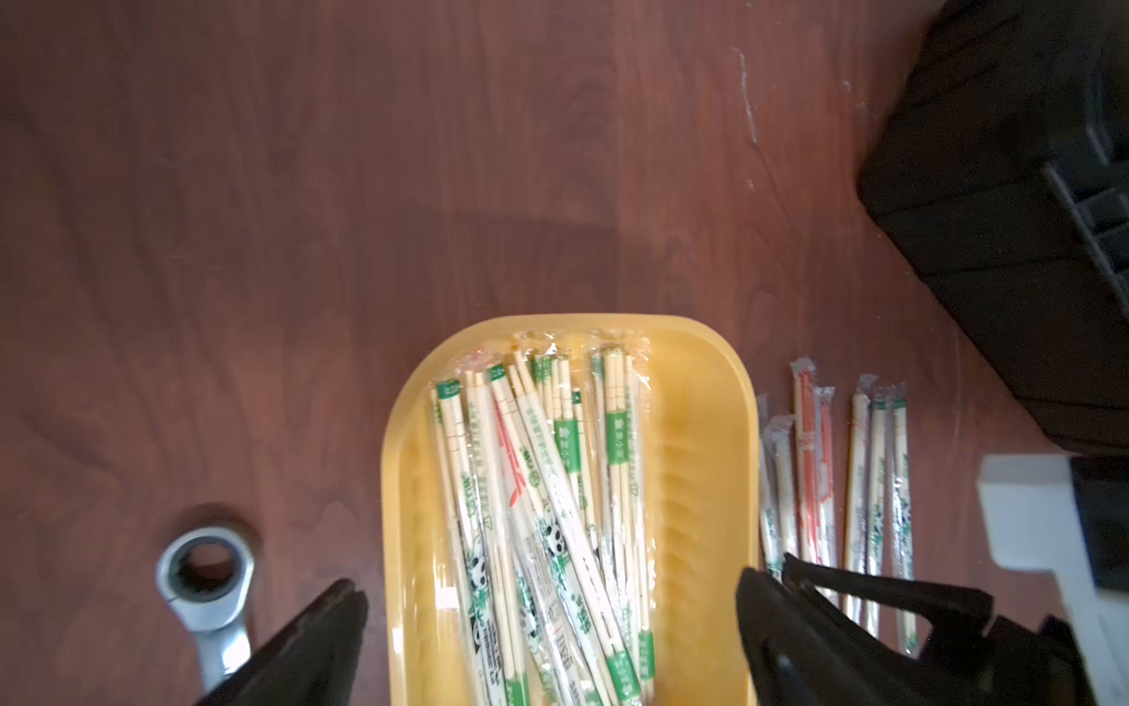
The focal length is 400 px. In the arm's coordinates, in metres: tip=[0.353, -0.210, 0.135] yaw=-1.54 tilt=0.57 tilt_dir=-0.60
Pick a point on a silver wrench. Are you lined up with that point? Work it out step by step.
Silver wrench: at (206, 604)
Where the gripper would land: (481, 460)
Offset right in the image ~ -0.112 m
Offset up in the image ~ -0.045 m
Image right, in the arm's axes = (cos(yaw), sin(yaw)) = (cos(-1.54), sin(-1.54)) = (0.031, -1.000)
Image up, in the arm's axes = (-sin(yaw), cos(yaw)) = (1.000, 0.031)
Move = offset right * image right + offset up * image up = -0.112 * (0.031, -1.000) + (-0.045) * (1.000, 0.031) = (-0.048, 0.111) m
Target = tip + move = (0.353, -0.210) + (-0.048, 0.111) = (0.305, -0.099) m
Distance to move = sqrt((-0.048)**2 + 0.111**2) = 0.121 m
Lined up (within 0.02 m)? 0.121 >= 0.02, so no
